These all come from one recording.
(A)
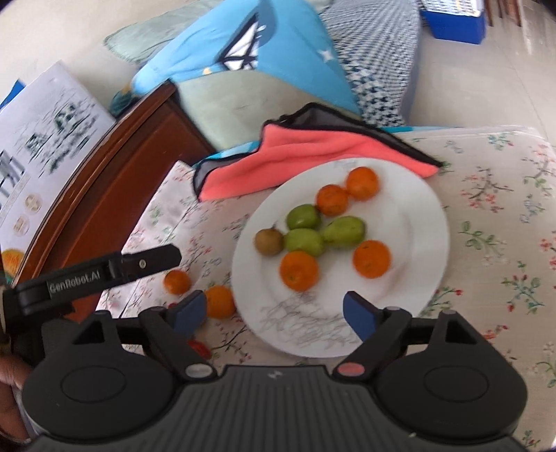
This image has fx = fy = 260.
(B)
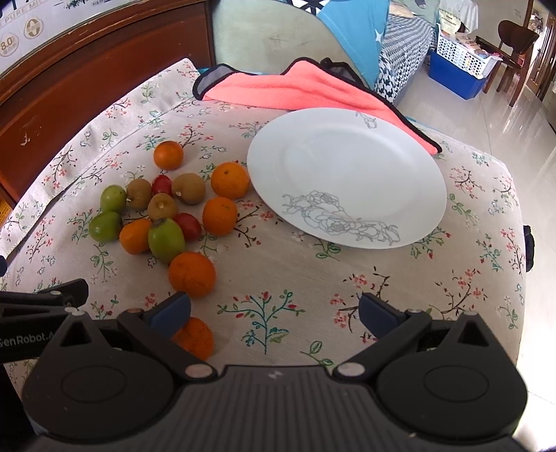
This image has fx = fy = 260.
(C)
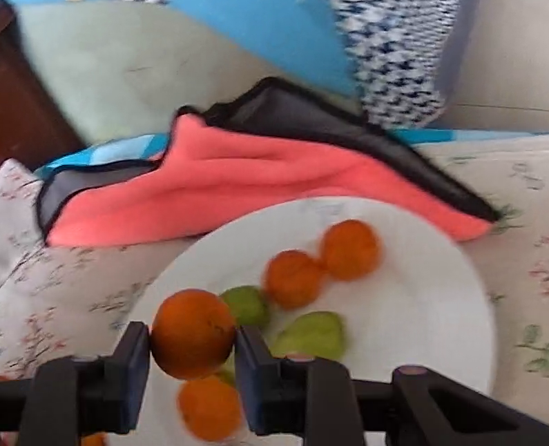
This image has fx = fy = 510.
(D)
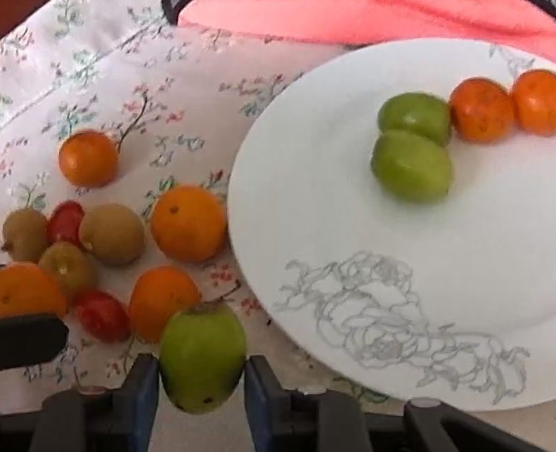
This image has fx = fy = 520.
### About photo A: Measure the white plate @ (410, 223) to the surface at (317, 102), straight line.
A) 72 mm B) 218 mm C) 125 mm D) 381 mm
B)

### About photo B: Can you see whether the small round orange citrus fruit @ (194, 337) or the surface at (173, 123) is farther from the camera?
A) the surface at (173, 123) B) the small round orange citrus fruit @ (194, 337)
A)

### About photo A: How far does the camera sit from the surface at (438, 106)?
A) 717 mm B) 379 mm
A)

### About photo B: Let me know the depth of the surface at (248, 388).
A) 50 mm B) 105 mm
A)

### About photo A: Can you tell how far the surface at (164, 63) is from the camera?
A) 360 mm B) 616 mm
A)

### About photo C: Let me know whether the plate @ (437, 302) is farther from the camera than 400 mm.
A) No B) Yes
A)

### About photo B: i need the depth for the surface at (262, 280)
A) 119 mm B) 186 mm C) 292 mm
B)

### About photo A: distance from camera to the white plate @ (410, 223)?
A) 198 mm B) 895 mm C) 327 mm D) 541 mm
A)

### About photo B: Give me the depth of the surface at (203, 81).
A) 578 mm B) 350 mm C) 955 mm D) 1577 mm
B)

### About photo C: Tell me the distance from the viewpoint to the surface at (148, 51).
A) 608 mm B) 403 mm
B)

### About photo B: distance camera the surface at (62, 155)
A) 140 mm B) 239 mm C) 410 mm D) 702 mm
B)

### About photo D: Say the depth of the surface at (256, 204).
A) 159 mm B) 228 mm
B)

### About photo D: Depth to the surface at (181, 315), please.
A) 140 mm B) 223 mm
A)

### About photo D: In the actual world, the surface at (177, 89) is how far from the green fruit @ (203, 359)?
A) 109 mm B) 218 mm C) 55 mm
B)

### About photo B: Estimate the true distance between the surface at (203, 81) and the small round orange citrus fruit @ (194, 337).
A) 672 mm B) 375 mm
B)

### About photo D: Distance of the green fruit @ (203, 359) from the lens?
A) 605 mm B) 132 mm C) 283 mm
B)

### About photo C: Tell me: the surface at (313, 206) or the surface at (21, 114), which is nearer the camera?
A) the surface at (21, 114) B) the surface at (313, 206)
B)

